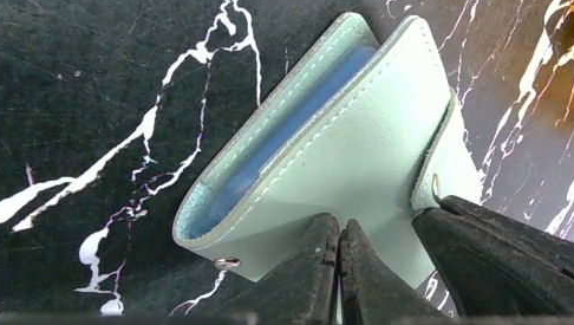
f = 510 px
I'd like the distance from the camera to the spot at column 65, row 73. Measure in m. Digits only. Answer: 0.098
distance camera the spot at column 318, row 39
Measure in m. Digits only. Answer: 0.129
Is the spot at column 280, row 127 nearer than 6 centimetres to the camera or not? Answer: No
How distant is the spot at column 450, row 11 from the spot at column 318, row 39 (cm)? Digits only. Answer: 5.2
